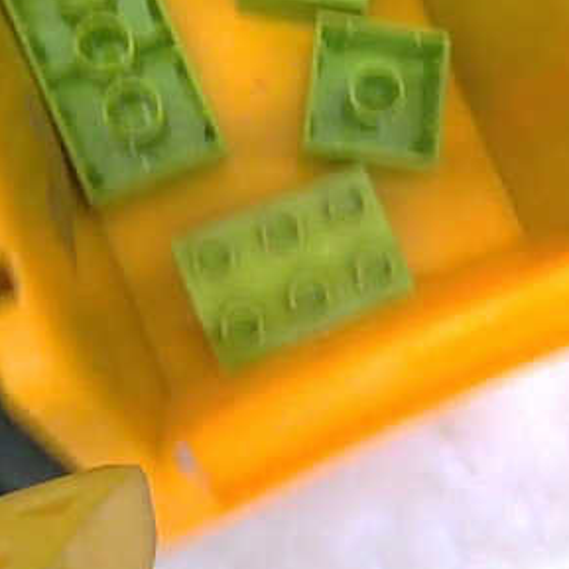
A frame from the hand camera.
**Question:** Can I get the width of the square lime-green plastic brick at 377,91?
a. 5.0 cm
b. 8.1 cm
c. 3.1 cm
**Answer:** c. 3.1 cm

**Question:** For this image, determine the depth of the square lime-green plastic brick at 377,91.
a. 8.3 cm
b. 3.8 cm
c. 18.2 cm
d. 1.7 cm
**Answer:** c. 18.2 cm

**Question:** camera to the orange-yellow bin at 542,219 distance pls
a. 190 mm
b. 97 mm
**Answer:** a. 190 mm

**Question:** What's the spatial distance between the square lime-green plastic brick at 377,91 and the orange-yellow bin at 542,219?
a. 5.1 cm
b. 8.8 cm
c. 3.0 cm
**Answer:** a. 5.1 cm

